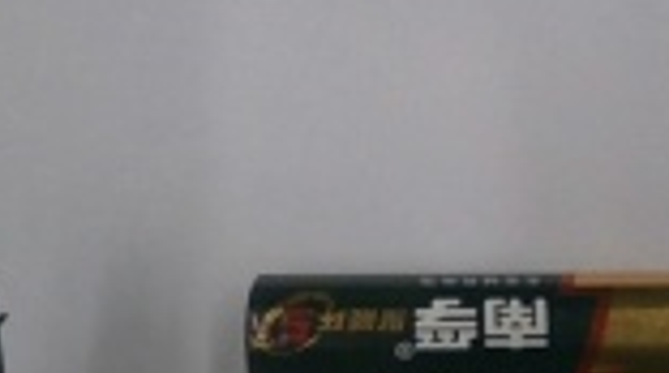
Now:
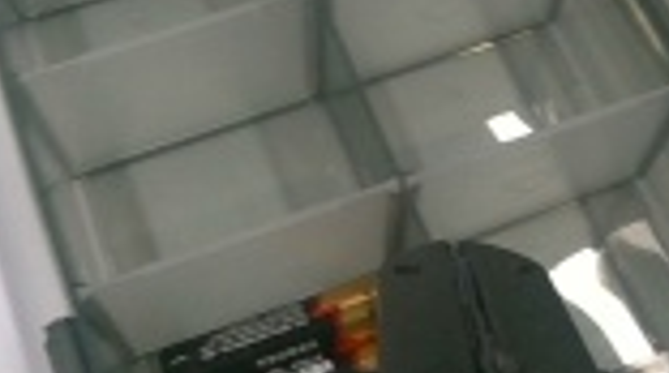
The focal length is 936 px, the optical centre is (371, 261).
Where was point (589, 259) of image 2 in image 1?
out of view
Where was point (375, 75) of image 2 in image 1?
out of view
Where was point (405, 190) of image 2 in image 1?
out of view
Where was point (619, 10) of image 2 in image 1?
out of view
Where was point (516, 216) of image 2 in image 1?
out of view
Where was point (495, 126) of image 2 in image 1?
out of view
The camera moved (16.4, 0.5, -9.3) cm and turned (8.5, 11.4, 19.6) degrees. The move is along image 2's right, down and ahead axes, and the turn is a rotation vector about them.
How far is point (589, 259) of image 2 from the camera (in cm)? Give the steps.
Same point in image 1: out of view, so can't triangulate
Estimated depth ≈ 21.4 cm
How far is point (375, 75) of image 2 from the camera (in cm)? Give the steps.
Same point in image 1: out of view, so can't triangulate
Estimated depth ≈ 22.8 cm
